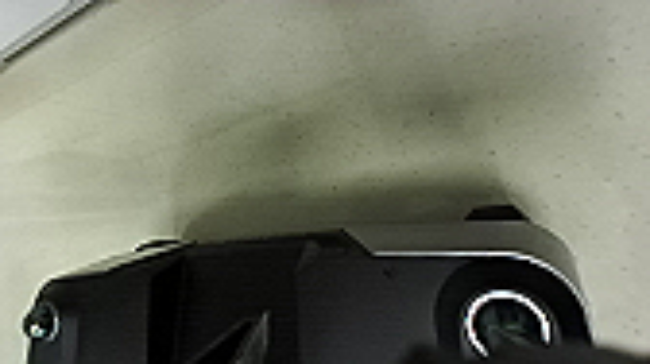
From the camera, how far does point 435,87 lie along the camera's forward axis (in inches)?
22.67

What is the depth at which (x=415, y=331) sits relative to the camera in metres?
0.284

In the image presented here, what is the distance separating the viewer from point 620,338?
0.458 meters

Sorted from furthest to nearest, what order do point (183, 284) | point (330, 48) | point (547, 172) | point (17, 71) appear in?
point (17, 71), point (330, 48), point (547, 172), point (183, 284)

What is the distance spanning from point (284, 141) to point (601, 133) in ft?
1.633

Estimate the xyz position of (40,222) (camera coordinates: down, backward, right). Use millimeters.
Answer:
(110, -927, -753)

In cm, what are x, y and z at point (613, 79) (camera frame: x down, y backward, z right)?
(-14.3, -48.9, 40.5)

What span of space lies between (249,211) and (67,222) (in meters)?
0.546

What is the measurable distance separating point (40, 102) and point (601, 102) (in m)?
1.261

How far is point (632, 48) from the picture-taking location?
1.586 ft

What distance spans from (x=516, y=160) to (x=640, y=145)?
149mm

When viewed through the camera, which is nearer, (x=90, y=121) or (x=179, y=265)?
(x=179, y=265)

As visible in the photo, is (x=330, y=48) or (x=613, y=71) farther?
(x=330, y=48)

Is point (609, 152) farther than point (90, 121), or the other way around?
point (90, 121)

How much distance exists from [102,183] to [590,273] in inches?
38.62

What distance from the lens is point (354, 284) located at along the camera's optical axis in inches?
12.29

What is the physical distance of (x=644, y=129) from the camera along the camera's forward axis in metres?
0.472

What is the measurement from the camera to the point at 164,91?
0.788 meters

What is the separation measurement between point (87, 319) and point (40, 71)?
2.843ft

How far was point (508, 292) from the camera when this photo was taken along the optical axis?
255 mm

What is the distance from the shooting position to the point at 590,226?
48.4 cm

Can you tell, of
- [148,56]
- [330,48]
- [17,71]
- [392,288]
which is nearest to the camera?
[392,288]

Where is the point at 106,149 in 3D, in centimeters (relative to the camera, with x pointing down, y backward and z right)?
(-7.9, -84.8, -52.8)
